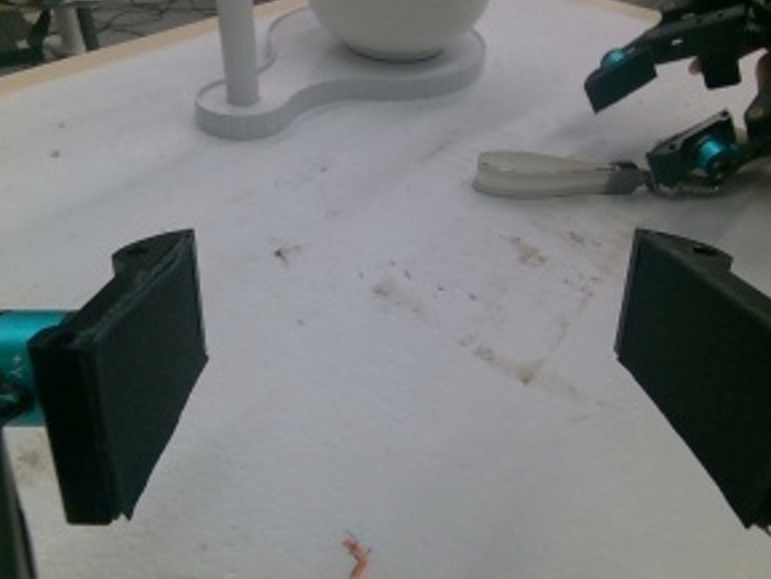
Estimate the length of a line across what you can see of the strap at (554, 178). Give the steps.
Physical size ≈ 9.4 cm
Edges: (476, 171), (641, 186)
Size in the image = √((641 - 476)² + (186 - 171)²) = 166 px
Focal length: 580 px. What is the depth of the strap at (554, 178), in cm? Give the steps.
Distance from the camera = focal length × physical size / size in the image = 580 × 9.4 / 166 = 32.8 cm
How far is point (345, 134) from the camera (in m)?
0.36
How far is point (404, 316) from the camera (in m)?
0.24
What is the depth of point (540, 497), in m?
0.18
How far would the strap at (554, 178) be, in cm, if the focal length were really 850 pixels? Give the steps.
Distance from the camera = focal length × physical size / size in the image = 850 × 9.4 / 166 = 48.1 cm
